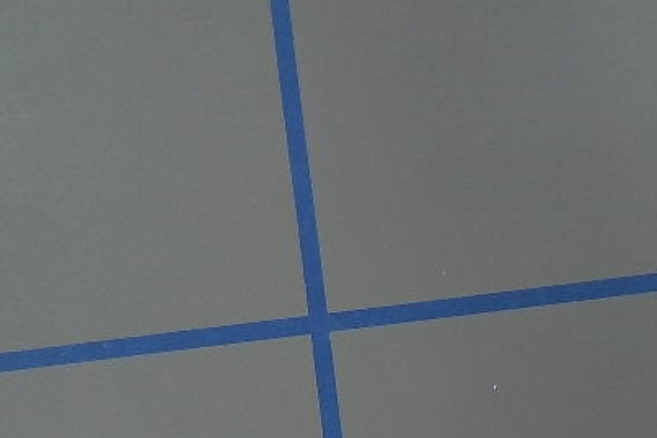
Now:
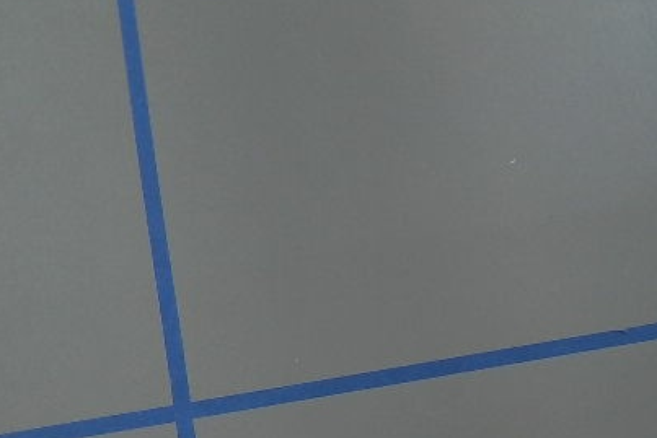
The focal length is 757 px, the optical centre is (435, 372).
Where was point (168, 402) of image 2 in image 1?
[303, 313]
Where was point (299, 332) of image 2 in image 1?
[448, 242]
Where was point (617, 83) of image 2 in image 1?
out of view
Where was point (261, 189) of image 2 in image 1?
[411, 77]
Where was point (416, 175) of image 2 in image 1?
[585, 68]
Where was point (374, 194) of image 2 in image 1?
[537, 88]
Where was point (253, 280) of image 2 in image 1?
[399, 181]
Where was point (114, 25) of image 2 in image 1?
out of view
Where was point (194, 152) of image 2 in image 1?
[338, 31]
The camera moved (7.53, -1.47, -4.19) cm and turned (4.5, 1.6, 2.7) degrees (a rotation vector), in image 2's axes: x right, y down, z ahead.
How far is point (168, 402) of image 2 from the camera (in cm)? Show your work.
Same point in image 1: (303, 313)
Lens distortion: small
Corrected for the turn = (303, 313) rotated by (-4.5, -1.6, -2.7) degrees = (280, 379)
Parallax in x = 280 − 168 = 112 px
Pixels from centre = 280 − 435 = -155 px
Depth = (focal length × move right − pixels from centre × move ahead) ÷ parallax = (757 × 7.53 − (-155) × (-4.19)) ÷ 112 = (5700.21 − 649.45) ÷ 112 = 5050.76 ÷ 112 = 45.1 cm
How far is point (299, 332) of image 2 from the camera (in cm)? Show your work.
Same point in image 1: (448, 242)
Lens distortion: small
Corrected for the turn = (448, 242) rotated by (-4.5, -1.6, -2.7) degrees = (422, 303)
Parallax in x = 422 − 299 = 123 px
Pixels from centre = 422 − 435 = -13 px
Depth = (focal length × move right − pixels from centre × move ahead) ÷ parallax = (757 × 7.53 − (-13) × (-4.19)) ÷ 123 = (5700.21 − 54.47) ÷ 123 = 5645.74 ÷ 123 = 45.9 cm
